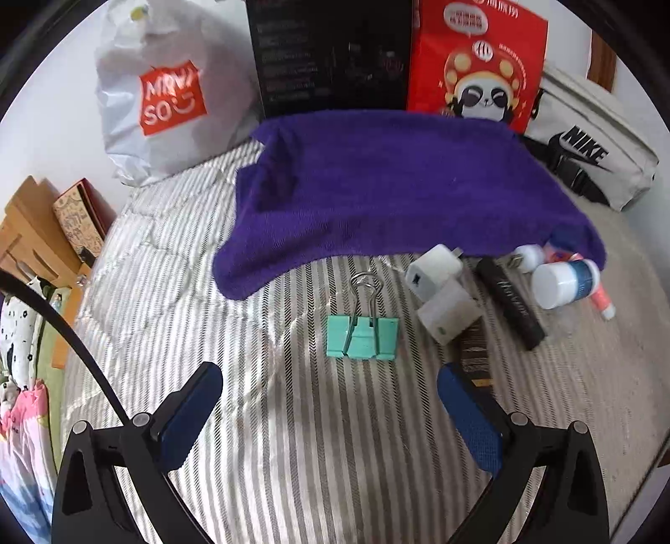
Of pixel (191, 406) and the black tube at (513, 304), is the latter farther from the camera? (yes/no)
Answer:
yes
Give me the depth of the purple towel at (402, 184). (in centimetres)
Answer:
approx. 23.0 centimetres
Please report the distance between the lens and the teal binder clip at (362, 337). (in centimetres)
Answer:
approx. 14.9 centimetres
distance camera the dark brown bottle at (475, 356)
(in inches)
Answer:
approx. 5.4 inches
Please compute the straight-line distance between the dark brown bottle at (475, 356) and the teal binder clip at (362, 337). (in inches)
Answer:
approx. 2.9 inches
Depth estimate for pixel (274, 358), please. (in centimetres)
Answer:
approx. 15.6 centimetres
